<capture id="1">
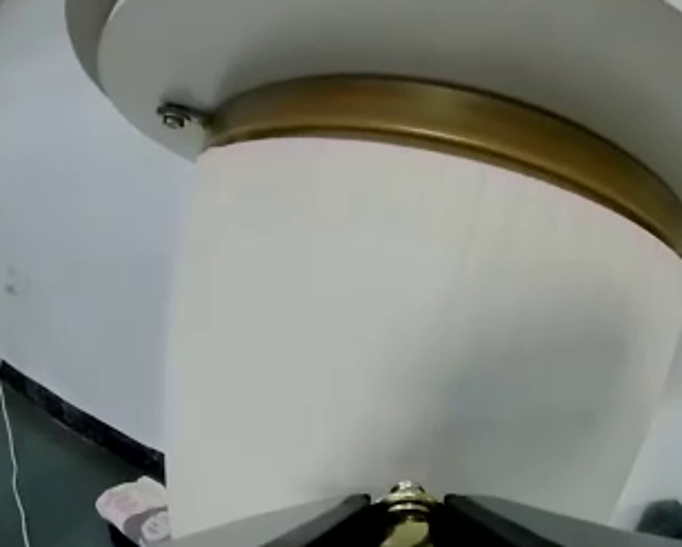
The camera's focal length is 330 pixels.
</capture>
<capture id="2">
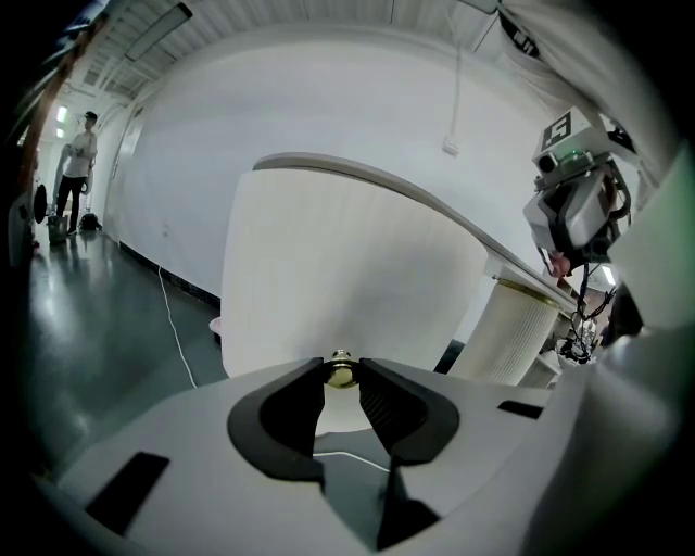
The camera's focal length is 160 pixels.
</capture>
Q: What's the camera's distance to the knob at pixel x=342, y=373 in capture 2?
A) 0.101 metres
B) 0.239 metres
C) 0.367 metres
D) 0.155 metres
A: A) 0.101 metres
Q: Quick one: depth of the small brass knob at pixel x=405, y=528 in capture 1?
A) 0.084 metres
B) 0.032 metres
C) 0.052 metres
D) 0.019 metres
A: A) 0.084 metres
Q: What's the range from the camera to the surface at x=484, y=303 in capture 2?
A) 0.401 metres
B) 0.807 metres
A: B) 0.807 metres
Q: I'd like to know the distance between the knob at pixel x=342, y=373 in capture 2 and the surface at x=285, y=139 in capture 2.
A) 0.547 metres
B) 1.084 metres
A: B) 1.084 metres
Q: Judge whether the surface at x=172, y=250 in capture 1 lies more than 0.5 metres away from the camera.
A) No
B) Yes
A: B) Yes
